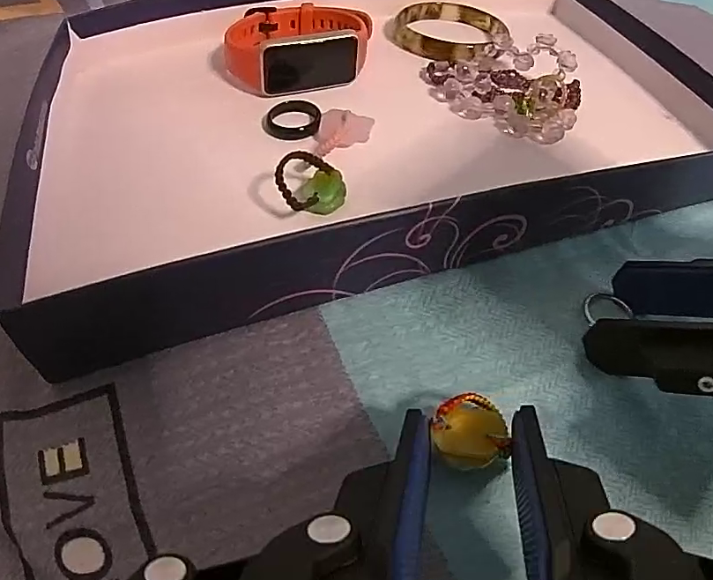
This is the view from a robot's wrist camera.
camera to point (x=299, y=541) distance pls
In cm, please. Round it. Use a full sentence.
Looking through the camera, point (x=299, y=541) is about 8 centimetres away.
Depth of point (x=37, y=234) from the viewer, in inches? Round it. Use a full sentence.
Point (x=37, y=234) is at a depth of 7 inches.
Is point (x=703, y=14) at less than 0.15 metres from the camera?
no
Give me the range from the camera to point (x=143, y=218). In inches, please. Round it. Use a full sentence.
Point (x=143, y=218) is at a depth of 7 inches.
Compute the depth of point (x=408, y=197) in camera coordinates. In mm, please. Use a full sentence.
Point (x=408, y=197) lies at roughly 185 millimetres from the camera.
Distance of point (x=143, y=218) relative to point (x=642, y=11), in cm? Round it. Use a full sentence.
The actual distance between point (x=642, y=11) and point (x=143, y=218) is close to 37 centimetres.
